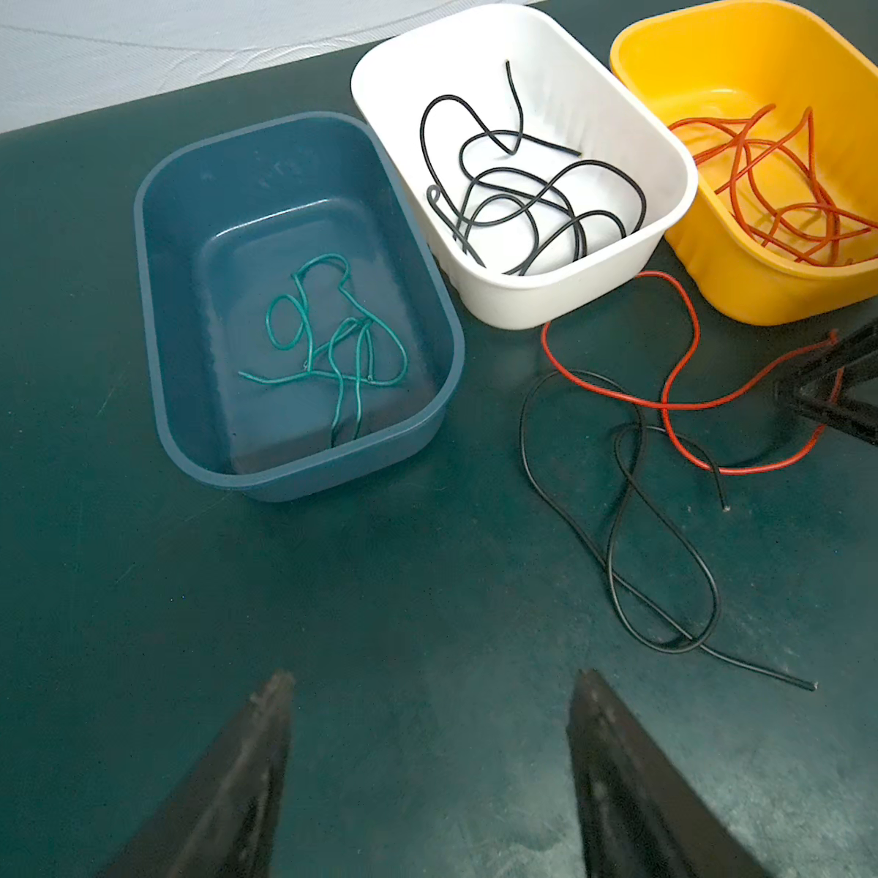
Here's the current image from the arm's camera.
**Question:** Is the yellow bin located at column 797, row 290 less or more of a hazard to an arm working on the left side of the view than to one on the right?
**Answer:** less

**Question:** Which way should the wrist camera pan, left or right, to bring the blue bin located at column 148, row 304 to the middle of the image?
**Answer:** left

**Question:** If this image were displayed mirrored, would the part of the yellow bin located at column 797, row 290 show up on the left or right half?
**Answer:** left

